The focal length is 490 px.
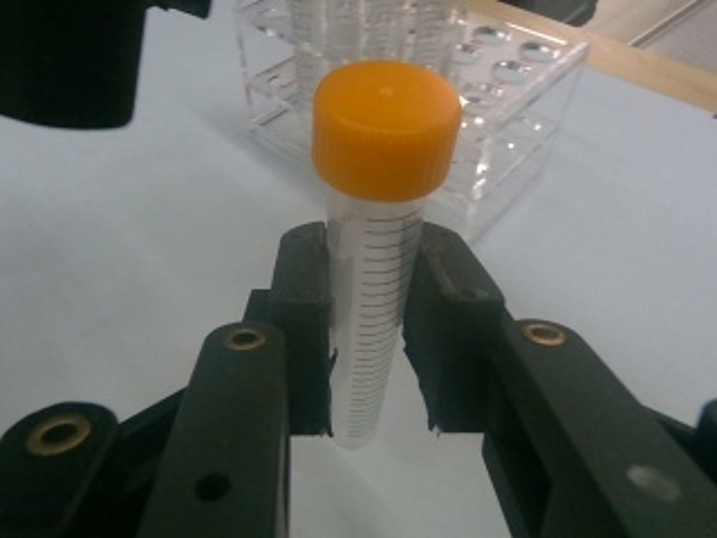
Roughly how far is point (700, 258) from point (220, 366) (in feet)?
0.824

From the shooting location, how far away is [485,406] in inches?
3.23

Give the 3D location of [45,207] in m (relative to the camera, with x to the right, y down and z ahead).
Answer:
(-0.167, -0.033, 0.249)

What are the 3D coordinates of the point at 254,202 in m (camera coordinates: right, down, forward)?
(-0.056, -0.035, 0.256)

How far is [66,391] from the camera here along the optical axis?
184 mm

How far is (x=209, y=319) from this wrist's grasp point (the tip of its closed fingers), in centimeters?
11.8

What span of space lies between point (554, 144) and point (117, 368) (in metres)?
0.262

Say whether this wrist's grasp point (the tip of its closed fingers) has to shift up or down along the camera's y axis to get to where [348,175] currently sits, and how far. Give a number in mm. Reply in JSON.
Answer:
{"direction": "up", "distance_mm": 18}

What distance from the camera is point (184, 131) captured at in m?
0.295

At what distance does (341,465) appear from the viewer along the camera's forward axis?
0.172 metres

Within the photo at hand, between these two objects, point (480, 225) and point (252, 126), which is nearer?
point (480, 225)

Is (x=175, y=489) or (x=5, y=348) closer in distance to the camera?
(x=175, y=489)

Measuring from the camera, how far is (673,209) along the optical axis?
260mm

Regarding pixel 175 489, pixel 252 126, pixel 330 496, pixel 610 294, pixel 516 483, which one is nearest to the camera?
pixel 175 489

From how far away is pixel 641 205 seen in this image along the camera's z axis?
10.31 inches

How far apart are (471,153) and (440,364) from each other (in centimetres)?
13.9

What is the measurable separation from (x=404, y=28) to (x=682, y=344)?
17.3cm

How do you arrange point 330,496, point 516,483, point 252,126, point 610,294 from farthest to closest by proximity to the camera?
1. point 252,126
2. point 610,294
3. point 330,496
4. point 516,483

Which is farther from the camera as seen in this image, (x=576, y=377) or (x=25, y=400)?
(x=25, y=400)

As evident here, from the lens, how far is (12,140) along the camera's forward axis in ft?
0.933

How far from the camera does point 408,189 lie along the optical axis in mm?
64

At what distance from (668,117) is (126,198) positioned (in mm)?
329

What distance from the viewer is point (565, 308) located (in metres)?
0.218

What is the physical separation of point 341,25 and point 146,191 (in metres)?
0.134

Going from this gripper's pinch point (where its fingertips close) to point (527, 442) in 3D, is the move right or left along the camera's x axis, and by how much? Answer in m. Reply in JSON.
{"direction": "right", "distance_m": 0.022}

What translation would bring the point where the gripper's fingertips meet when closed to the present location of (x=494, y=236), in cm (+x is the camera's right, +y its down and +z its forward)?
(6.4, -2.2, 13.2)

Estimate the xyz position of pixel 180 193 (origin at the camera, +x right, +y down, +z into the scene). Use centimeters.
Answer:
(-9.7, -4.1, 25.9)
